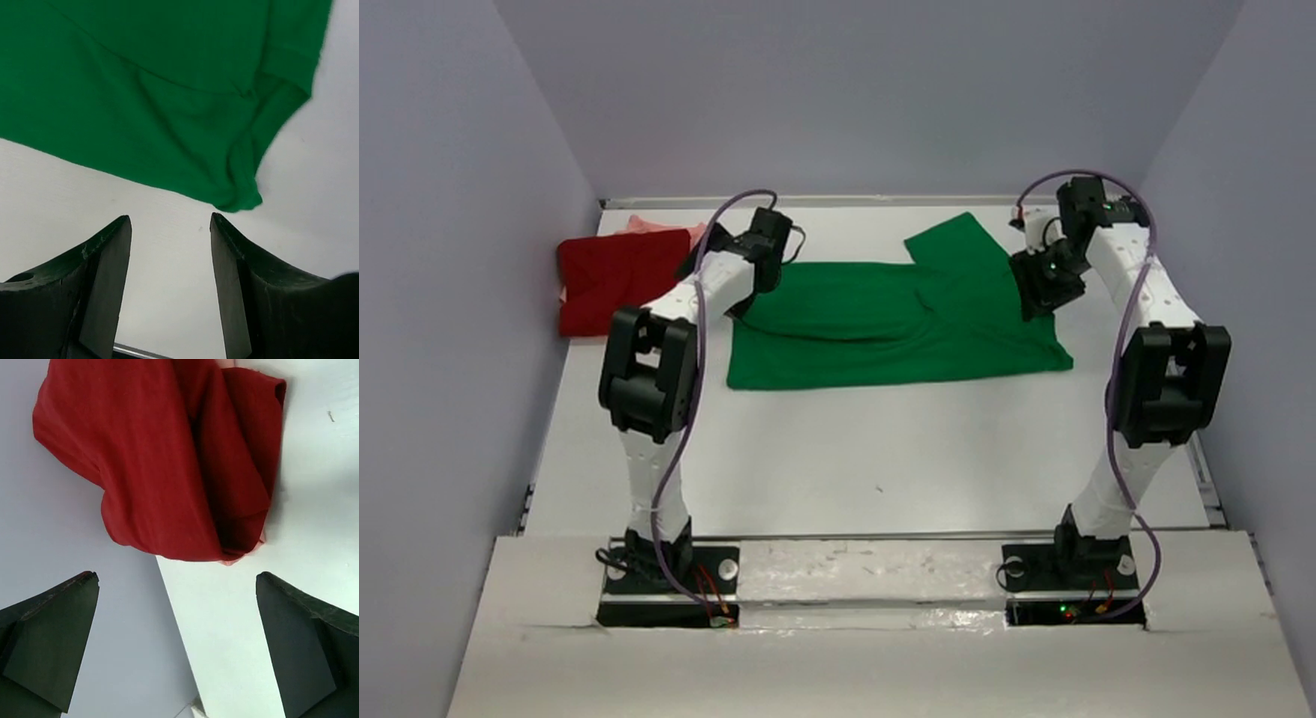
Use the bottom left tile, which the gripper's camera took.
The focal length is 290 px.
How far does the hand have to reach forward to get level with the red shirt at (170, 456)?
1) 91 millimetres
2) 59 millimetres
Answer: 1
